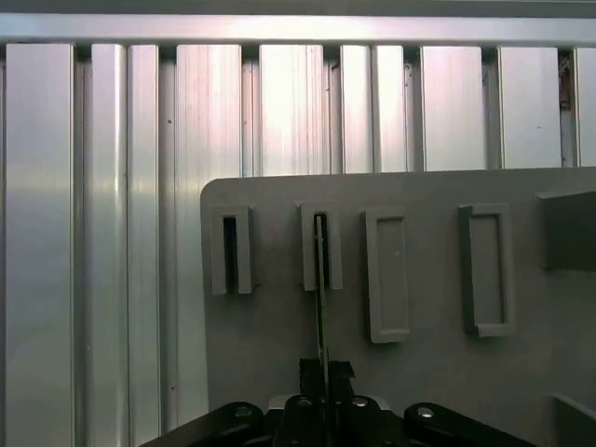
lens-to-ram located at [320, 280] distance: 154 millimetres
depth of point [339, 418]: 116 millimetres
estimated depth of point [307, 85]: 179 millimetres
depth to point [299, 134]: 178 millimetres
